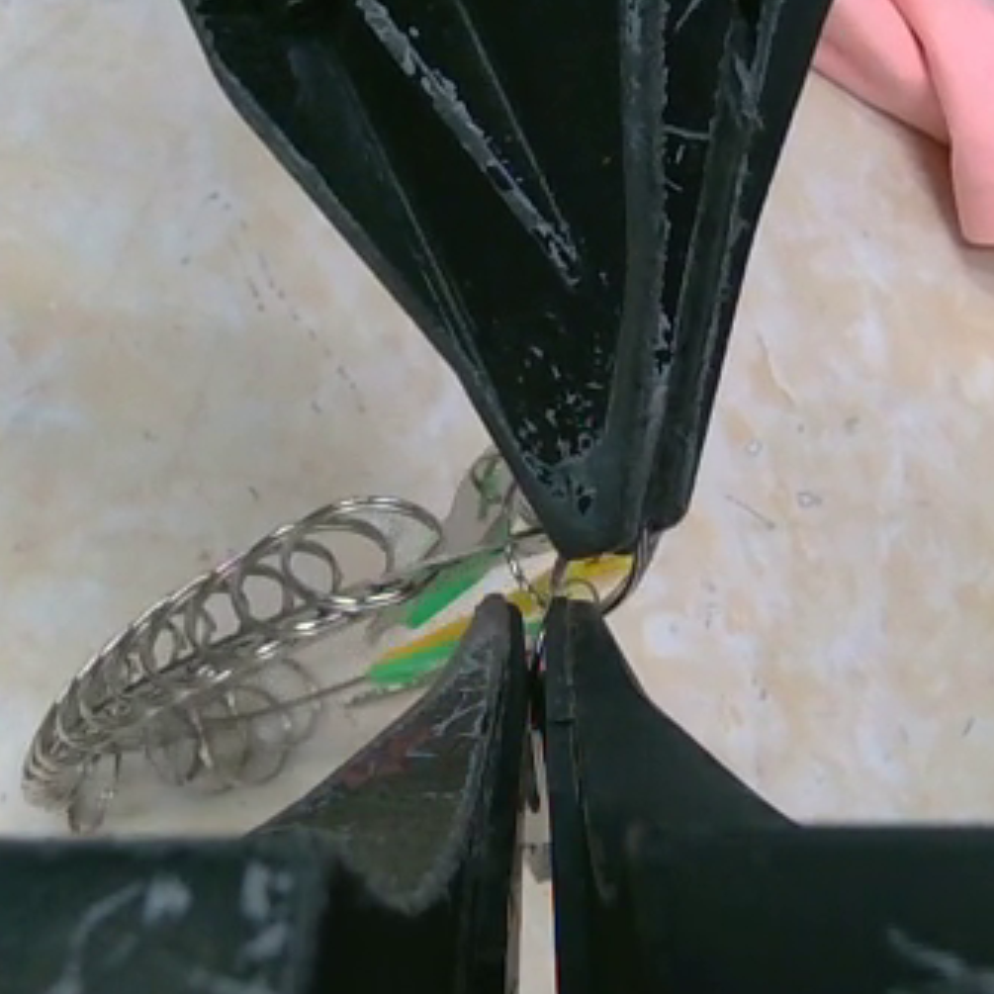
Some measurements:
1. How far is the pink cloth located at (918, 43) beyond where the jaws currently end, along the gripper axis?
Around 330 millimeters forward.
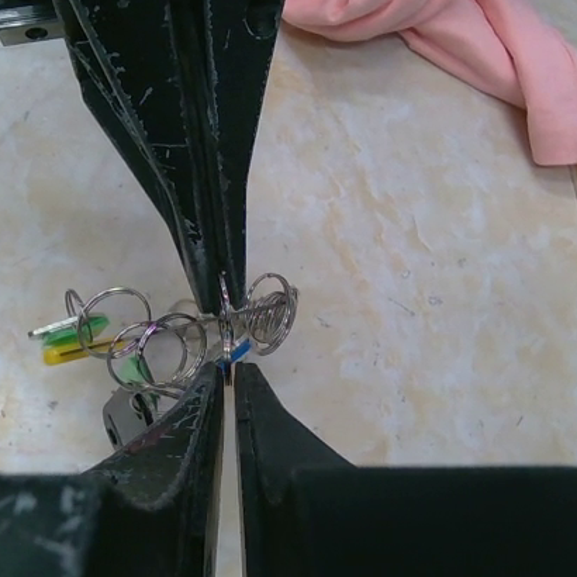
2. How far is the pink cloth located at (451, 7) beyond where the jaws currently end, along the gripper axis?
Around 320 millimeters forward.
